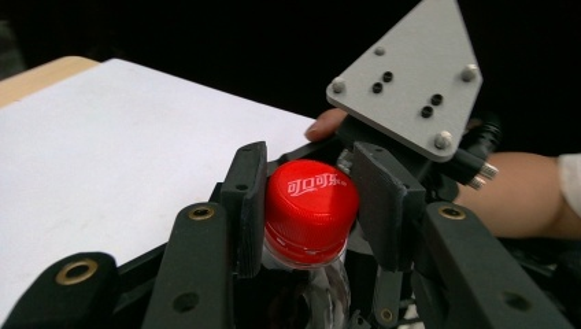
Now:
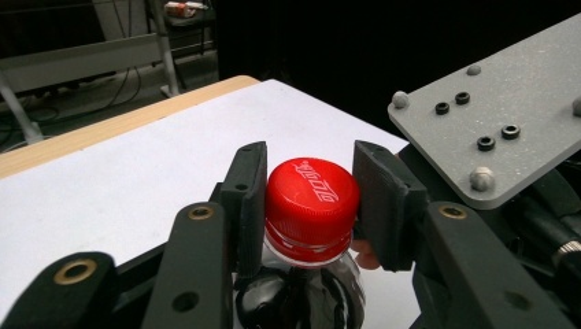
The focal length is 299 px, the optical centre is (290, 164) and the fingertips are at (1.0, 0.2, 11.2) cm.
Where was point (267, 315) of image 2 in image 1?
[261, 281]
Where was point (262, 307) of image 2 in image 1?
[259, 277]
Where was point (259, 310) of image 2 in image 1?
[258, 277]
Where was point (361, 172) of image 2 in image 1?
[314, 145]
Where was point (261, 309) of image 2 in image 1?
[259, 277]
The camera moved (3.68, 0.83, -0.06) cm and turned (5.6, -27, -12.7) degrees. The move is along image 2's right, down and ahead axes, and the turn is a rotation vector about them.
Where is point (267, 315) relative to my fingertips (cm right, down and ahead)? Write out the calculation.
Match in image 1: (261, 281)
Lens distortion: small
With the camera's turn undone = (261, 281) rotated by (-5.6, 27, 12.7) degrees = (376, 329)
Disparity in x = 376 − 267 = 109 px
Pixels from centre = 376 − 290 = 86 px
Depth = (focal length × move right − pixels from centre × move ahead) / disparity = (299 × 3.68 − 86 × (-0.06)) / 109 = (1100.32 − (-5.16)) / 109 = 1105.48 / 109 = 10.1 cm
Right of the camera = (x − centre x) × depth / focal length = (267 − 290) × 10.1 / 299 = -0.8 cm
Down from the camera = (y − centre y) × depth / focal length = (315 − 164) × 10.1 / 299 = 5.1 cm
From the fingertips = (right, down, depth) − fingertips = (-0.8, 5.1, 10.1) − (1.0, 0.2, 11.2) = (-1.8, 4.9, -1.1) cm
Between the fingers? no
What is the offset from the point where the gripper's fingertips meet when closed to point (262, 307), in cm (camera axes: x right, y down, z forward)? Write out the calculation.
Match in image 1: (259, 277)
Lens distortion: small
With the camera's turn undone = (259, 277) rotated by (-5.6, 27, 12.7) degrees = (375, 324)
Disparity in x = 375 − 262 = 113 px
Pixels from centre = 375 − 290 = 85 px
Depth = (focal length × move right − pixels from centre × move ahead) / disparity = (299 × 3.68 − 85 × (-0.06)) / 113 = (1100.32 − (-5.1)) / 113 = 1105.42 / 113 = 9.8 cm
Right of the camera = (x − centre x) × depth / focal length = (262 − 290) × 9.8 / 299 = -0.9 cm
Down from the camera = (y − centre y) × depth / focal length = (307 − 164) × 9.8 / 299 = 4.7 cm
From the fingertips = (right, down, depth) − fingertips = (-0.9, 4.7, 9.8) − (1.0, 0.2, 11.2) = (-1.9, 4.5, -1.4) cm
Between the fingers? no
